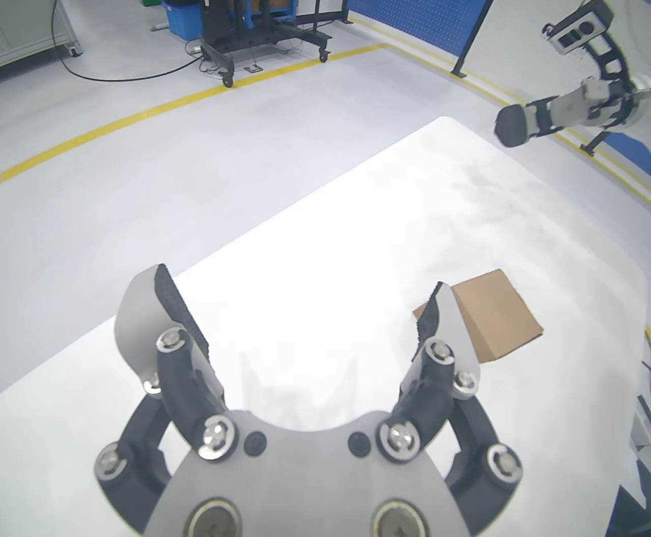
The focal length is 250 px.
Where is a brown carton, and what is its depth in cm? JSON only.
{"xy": [498, 319], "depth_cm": 25.0}
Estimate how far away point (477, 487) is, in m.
0.057
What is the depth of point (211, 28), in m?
1.557
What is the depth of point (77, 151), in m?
1.204
